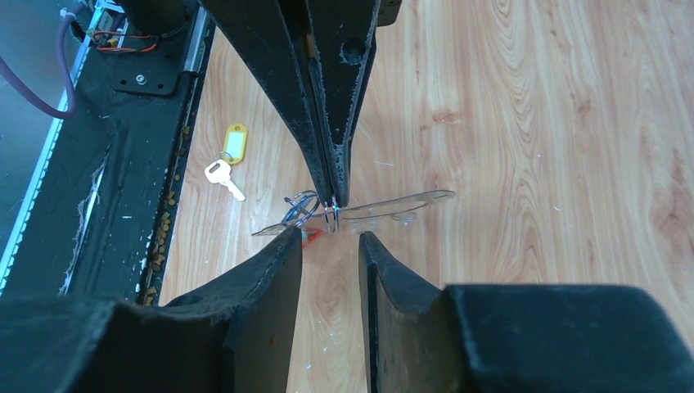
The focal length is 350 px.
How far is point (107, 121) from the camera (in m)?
0.374
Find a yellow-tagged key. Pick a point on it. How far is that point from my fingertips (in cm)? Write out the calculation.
Where the fingertips would meet: pixel (329, 237), depth ~ 14.9 cm
Yellow-tagged key: pixel (237, 133), depth ~ 38.6 cm
Forward = object depth - fingertip depth = 38.6 - 14.9 = 23.7 cm
Right of the fingertips ~ -11.0 cm
Down from the fingertips ~ -8.5 cm
Total distance = sqrt(forward**2 + right**2 + down**2) = sqrt(23.7**2 + (-11.0)**2 + (-8.5)**2) = 27.5 cm
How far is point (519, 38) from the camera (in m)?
0.458
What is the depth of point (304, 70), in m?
0.109
